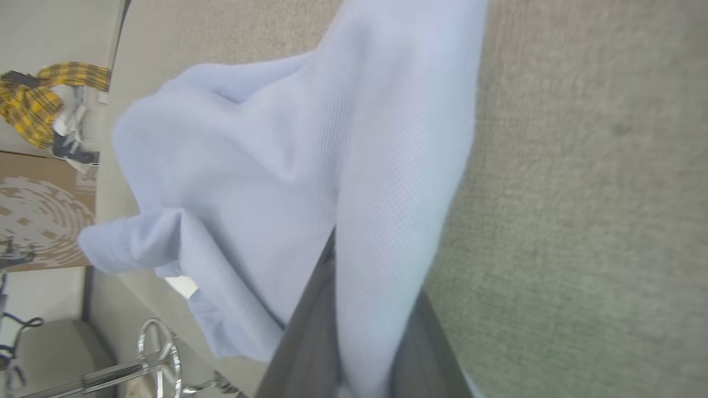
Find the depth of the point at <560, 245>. 9.3 centimeters
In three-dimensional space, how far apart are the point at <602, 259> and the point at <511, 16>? 9.4 centimeters
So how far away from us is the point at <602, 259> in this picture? 8.7 centimeters
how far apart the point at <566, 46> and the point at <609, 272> 7.9 centimeters
